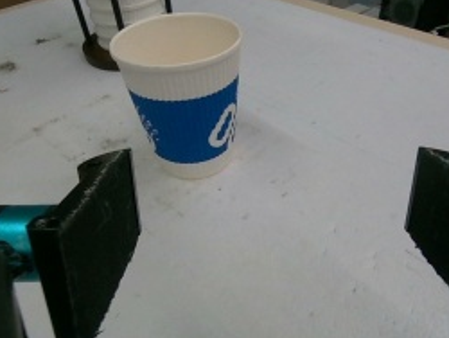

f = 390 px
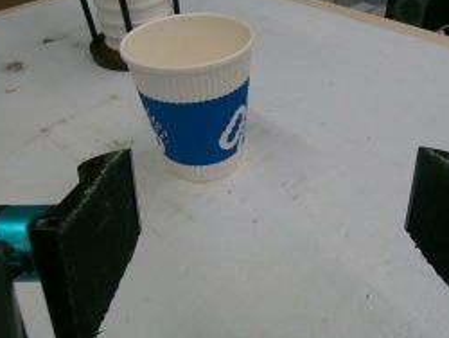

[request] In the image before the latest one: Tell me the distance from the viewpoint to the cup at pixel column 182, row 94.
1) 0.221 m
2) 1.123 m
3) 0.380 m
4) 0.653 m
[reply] 1
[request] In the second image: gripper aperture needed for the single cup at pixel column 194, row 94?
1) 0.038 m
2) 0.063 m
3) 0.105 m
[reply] 2
